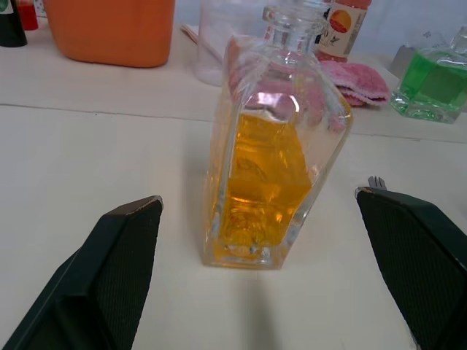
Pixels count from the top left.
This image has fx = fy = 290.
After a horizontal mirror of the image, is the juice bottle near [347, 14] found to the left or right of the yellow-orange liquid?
left
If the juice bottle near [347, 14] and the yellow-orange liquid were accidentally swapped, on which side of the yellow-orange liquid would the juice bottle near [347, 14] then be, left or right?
left
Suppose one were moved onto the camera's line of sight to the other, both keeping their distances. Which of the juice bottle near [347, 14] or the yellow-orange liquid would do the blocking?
the yellow-orange liquid
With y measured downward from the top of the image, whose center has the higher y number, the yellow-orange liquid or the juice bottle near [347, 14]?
the yellow-orange liquid
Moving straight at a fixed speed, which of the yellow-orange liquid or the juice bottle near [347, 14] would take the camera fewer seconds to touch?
the yellow-orange liquid
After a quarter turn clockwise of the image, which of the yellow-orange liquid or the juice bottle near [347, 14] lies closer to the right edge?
the juice bottle
